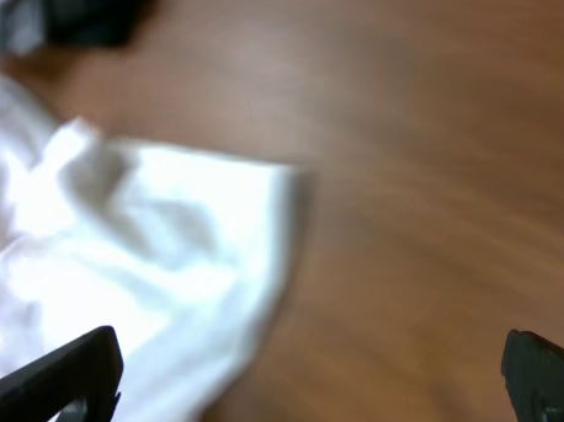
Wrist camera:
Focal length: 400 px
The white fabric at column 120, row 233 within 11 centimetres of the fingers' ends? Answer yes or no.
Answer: No
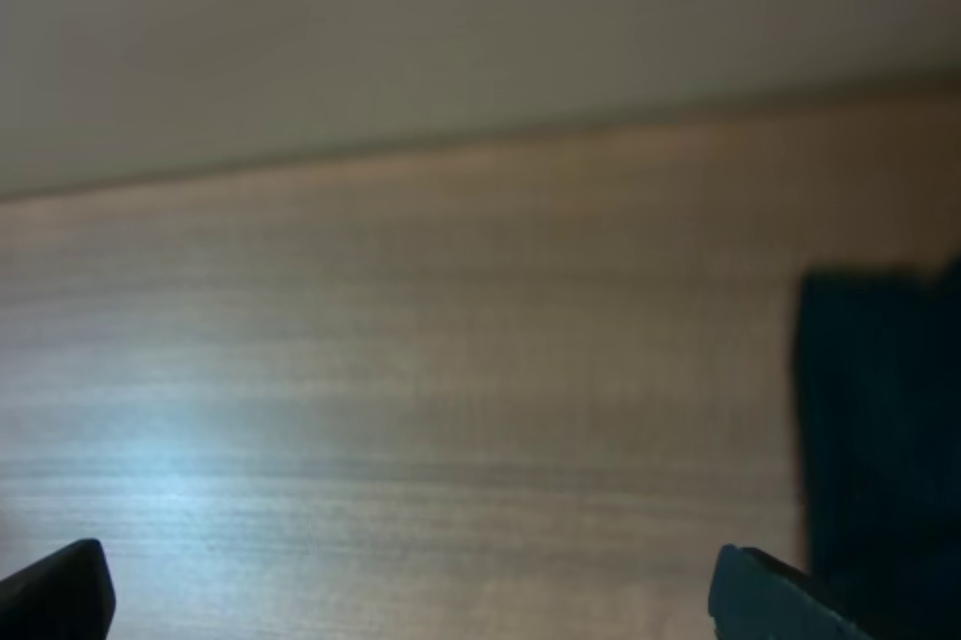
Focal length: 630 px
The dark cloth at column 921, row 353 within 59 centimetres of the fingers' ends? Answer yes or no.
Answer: Yes
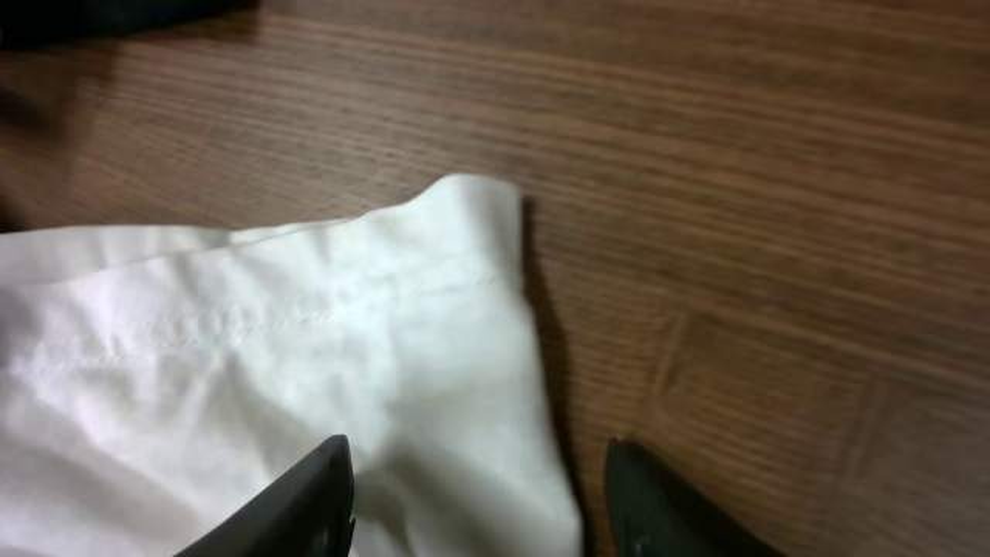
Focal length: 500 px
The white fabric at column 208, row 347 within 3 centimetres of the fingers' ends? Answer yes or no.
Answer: No
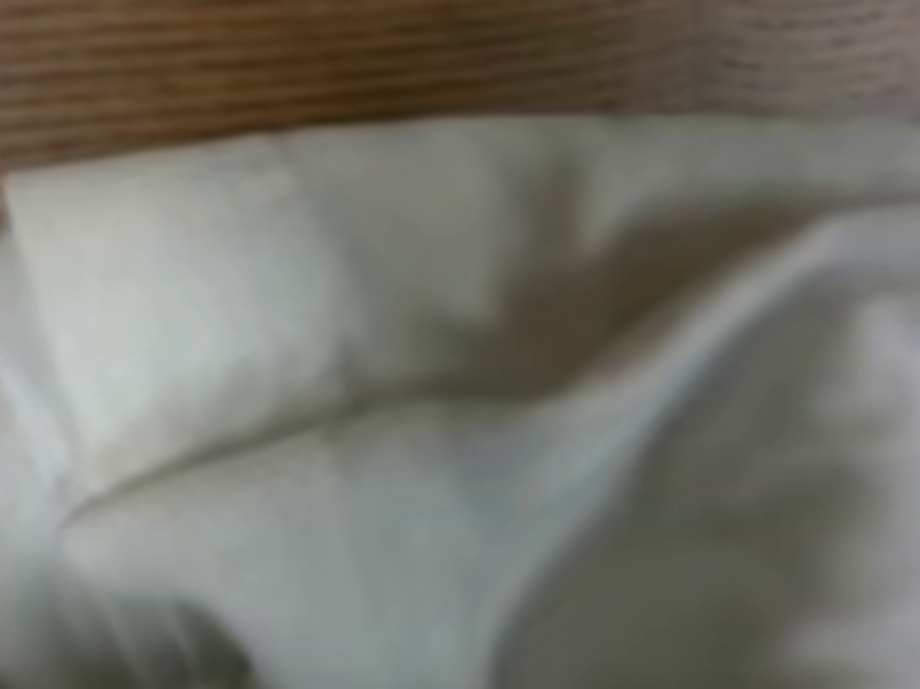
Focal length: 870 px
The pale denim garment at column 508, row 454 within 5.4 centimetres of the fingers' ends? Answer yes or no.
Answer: Yes
